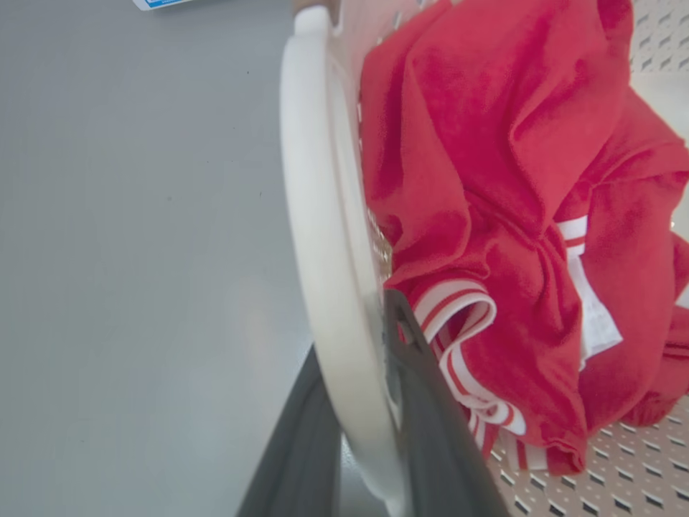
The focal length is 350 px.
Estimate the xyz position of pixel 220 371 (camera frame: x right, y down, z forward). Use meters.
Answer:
(-0.080, 0.073, 0.235)

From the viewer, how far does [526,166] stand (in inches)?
4.83

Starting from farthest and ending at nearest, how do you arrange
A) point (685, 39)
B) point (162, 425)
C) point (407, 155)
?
point (162, 425) → point (685, 39) → point (407, 155)

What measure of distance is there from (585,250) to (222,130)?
220mm

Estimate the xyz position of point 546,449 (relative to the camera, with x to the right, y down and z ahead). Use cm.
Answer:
(8.2, 7.8, 13.6)

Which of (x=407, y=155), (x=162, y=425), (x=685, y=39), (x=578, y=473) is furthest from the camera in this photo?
(x=162, y=425)

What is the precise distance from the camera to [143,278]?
0.786 feet

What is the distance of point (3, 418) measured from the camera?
0.25 metres

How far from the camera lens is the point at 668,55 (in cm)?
17.6

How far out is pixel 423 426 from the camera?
0.200ft

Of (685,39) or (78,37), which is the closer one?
(685,39)

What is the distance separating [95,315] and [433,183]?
0.794 feet

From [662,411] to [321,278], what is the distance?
194 mm

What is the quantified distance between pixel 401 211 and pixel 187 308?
0.18 metres

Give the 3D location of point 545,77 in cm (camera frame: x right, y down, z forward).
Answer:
(7.3, -6.6, 11.8)

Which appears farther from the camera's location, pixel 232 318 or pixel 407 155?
pixel 232 318

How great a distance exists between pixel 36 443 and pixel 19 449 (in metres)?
0.01

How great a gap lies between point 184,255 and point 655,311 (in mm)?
255

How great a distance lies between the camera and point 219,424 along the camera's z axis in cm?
23.6

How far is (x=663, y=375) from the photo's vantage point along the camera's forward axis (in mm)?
146

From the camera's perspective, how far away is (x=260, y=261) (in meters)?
0.23

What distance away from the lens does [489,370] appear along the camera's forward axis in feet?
0.45

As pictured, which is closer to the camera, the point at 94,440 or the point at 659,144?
the point at 659,144
